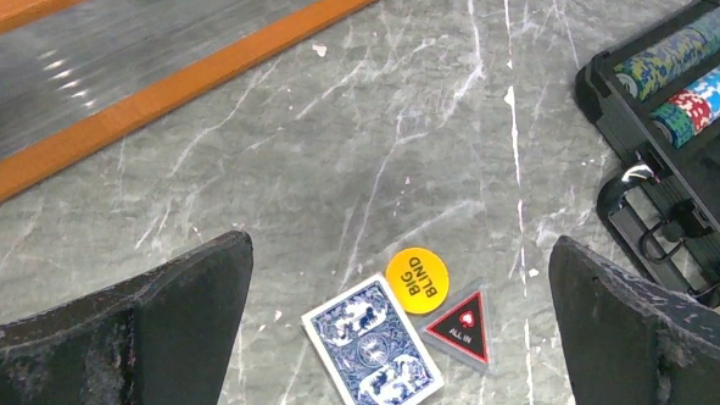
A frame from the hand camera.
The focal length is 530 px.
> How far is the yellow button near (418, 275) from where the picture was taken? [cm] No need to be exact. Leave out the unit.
40
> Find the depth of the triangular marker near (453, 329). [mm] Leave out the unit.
390
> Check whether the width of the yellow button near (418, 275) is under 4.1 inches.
yes
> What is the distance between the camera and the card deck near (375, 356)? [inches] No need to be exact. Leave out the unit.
14
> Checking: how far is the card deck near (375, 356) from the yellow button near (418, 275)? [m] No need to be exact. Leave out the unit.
0.07
